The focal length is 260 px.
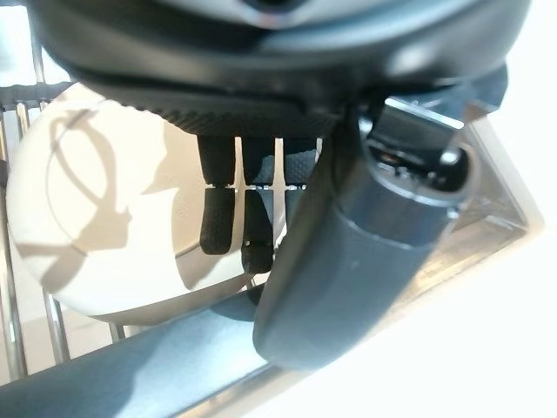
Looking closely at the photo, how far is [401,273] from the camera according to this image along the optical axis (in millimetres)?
57

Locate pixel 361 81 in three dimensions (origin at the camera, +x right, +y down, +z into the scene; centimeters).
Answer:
(1.2, -2.4, 4.5)

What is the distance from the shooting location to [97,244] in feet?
0.548

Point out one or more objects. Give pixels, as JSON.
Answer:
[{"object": "white plate", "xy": [96, 199]}]

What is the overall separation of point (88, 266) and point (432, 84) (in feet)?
0.636

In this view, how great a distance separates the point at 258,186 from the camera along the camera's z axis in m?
0.140

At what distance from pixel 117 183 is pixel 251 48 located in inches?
7.23

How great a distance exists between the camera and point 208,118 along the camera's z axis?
0.066m

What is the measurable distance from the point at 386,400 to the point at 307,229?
0.411 feet

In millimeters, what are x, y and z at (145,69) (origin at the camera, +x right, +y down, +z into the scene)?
(-25, -26, 45)

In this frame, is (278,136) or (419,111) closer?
(419,111)

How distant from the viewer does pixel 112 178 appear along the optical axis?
18.5cm

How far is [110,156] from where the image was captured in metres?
0.191

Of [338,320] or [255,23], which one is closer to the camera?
[255,23]

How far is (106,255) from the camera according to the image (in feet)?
0.540

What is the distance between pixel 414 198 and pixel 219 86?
0.040 metres

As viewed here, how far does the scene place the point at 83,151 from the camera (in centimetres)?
18.8
